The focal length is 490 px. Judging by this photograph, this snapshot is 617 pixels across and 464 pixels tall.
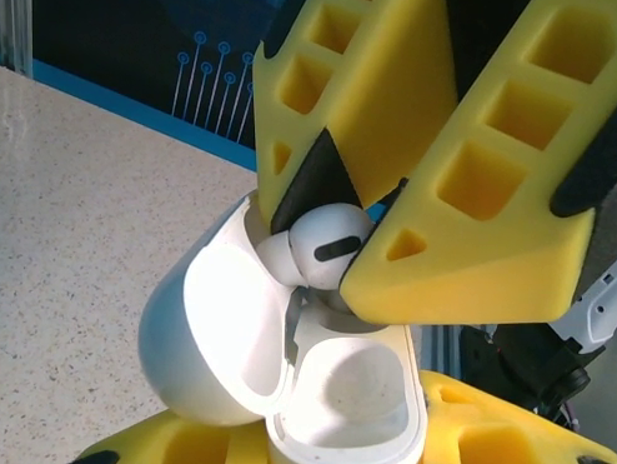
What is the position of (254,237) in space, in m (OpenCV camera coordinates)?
(-0.009, 0.001, 0.085)

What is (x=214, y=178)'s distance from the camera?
2.219 ft

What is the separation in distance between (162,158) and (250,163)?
0.431 ft

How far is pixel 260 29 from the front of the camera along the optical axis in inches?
26.35

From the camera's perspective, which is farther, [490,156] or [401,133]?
[401,133]

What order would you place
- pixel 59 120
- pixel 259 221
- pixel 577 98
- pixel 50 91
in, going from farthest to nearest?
1. pixel 50 91
2. pixel 59 120
3. pixel 259 221
4. pixel 577 98

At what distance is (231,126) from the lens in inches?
30.14

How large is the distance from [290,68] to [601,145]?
0.184 feet

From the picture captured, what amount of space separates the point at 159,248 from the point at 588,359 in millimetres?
444

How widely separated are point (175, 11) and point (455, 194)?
27.98 inches

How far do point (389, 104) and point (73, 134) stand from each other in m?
0.652

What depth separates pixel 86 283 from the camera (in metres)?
0.486

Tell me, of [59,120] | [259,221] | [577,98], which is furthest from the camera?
[59,120]

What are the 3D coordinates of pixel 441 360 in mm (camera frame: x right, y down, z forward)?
(155, 150, 560)

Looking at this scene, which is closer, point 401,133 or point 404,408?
point 404,408

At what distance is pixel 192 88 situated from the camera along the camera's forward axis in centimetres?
74.4

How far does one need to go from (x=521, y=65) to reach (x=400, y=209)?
2.7 centimetres

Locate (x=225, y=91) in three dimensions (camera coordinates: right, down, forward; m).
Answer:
(-0.124, -0.211, 0.735)

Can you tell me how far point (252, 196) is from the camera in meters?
0.093

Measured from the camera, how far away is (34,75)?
0.749 metres

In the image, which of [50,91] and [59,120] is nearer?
[59,120]

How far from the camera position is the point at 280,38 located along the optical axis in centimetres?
9.5

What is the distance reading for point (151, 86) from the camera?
0.760 metres
